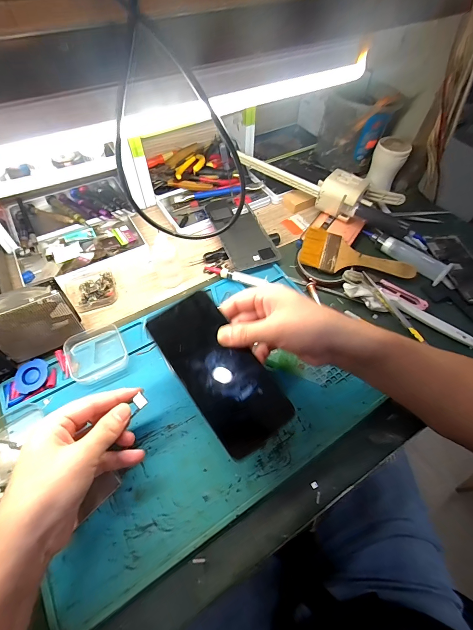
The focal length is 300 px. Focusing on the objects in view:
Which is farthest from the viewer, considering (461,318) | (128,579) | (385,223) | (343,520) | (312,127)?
(312,127)

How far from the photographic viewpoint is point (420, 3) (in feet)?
0.973

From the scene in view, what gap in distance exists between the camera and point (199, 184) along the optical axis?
534 mm

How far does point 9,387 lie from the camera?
334mm

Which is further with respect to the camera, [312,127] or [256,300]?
[312,127]

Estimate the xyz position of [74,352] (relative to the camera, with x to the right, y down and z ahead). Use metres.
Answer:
(-0.194, 0.045, 0.360)

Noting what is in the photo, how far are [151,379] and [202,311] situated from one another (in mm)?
109

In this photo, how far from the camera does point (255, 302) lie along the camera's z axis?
0.303m

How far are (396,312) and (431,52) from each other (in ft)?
1.355

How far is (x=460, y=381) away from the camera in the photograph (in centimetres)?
28.3

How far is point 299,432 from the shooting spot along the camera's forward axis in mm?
320

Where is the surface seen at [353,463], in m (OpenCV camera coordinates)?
(0.119, 0.151, 0.307)

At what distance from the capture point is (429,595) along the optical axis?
17.10 inches

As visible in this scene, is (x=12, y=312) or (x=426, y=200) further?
(x=426, y=200)

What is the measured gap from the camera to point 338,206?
47.3 cm

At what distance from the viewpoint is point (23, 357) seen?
35.1cm

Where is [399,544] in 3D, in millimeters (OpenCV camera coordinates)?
(255, 359, 470)

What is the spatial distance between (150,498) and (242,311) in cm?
20.0

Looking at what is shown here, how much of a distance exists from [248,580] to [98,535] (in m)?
0.261

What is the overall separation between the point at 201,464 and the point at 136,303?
9.00 inches

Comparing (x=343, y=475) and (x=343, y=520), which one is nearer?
(x=343, y=475)

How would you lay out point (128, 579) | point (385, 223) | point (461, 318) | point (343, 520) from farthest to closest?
point (343, 520) → point (385, 223) → point (461, 318) → point (128, 579)

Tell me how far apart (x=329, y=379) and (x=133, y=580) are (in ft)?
0.870
